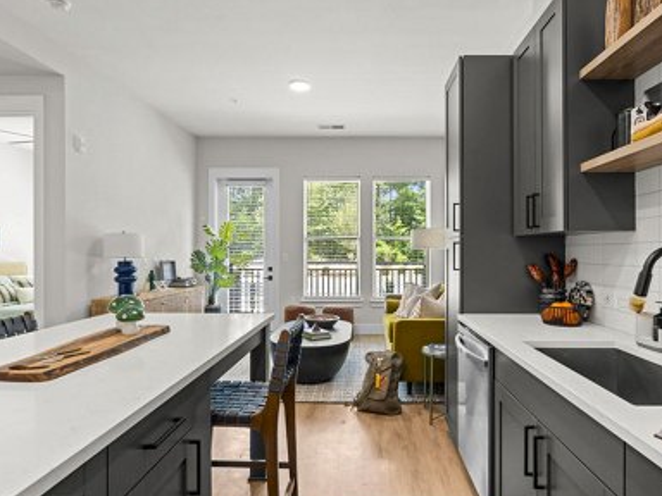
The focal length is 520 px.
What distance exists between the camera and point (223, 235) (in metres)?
7.36

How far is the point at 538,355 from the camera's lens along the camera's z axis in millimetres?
1689

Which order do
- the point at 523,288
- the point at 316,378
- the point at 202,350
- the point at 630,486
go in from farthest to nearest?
the point at 316,378, the point at 523,288, the point at 202,350, the point at 630,486

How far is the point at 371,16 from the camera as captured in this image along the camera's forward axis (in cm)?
379

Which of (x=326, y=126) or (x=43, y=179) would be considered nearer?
(x=43, y=179)

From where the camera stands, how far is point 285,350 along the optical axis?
1903 mm

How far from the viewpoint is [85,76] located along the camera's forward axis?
4.84 meters

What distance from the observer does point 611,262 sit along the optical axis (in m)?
2.32

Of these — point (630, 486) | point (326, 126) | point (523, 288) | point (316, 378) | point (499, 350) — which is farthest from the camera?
point (326, 126)

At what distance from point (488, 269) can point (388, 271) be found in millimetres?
4826

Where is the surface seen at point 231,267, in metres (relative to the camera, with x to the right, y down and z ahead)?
(-1.45, 0.31, 7.78)

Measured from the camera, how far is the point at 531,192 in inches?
101

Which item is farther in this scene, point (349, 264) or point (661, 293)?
point (349, 264)

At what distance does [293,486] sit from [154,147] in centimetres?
494

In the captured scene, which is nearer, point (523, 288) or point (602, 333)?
point (602, 333)

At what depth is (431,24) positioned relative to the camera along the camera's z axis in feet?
12.8

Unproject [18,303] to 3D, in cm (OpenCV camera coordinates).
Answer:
(-399, 74, 689)

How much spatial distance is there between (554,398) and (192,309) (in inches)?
220

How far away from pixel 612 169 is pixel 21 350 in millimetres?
2247

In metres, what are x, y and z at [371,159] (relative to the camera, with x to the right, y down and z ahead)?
(0.61, -1.29, 7.68)

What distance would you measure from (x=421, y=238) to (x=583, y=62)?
2369 millimetres

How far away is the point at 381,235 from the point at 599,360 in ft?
19.1

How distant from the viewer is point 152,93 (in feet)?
19.0
